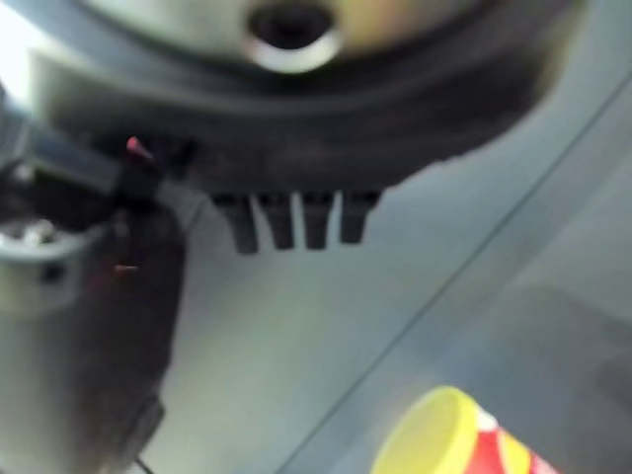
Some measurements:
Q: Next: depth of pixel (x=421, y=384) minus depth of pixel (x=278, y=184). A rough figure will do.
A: 21 cm farther.
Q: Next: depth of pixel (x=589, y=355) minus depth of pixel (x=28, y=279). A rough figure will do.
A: 17 cm farther.
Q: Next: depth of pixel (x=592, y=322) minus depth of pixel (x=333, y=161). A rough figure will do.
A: 16 cm farther.
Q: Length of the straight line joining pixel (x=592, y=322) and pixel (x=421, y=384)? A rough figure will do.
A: About 14 cm, straight-line.
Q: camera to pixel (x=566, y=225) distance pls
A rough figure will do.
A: It's roughly 23 cm from the lens.
